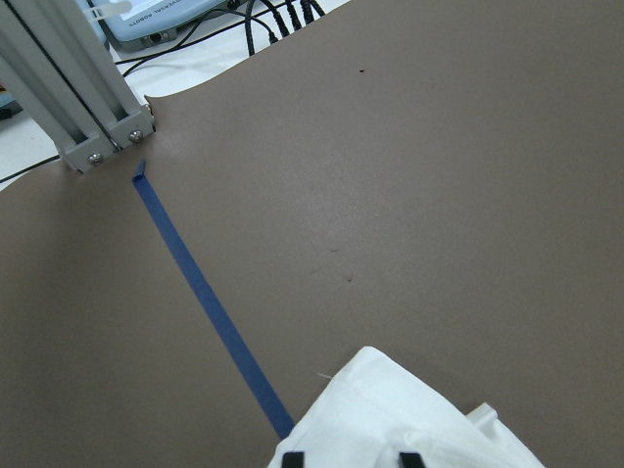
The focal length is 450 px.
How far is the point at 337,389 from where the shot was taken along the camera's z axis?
8.93 inches

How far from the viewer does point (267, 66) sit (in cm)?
36.9

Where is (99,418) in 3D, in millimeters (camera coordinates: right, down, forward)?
(-114, 99, 242)

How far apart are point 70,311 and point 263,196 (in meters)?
0.139

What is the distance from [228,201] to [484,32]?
0.239 m

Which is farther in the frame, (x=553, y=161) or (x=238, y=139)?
(x=238, y=139)

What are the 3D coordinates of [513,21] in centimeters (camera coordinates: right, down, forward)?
(15.9, -16.8, 35.6)

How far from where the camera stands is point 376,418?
8.35 inches

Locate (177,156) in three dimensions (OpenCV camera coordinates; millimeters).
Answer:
(-98, -57, 332)

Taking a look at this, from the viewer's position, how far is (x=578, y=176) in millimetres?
275

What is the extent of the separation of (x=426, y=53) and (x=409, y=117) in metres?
0.068

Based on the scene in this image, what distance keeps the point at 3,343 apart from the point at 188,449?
0.140m

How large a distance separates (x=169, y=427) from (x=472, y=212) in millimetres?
208

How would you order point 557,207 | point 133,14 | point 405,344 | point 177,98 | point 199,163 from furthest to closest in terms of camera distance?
point 133,14, point 177,98, point 199,163, point 557,207, point 405,344

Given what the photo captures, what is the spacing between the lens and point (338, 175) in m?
0.303

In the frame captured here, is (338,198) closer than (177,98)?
Yes

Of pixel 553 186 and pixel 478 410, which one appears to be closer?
pixel 478 410

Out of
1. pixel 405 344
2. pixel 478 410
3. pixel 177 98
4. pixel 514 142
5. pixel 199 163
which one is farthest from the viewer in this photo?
pixel 177 98

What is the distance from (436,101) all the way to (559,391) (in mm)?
204

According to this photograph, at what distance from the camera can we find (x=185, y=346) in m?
0.257

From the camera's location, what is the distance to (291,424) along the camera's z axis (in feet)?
0.745

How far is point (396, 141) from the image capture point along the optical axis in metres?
0.310

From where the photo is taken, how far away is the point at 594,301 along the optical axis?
0.775ft
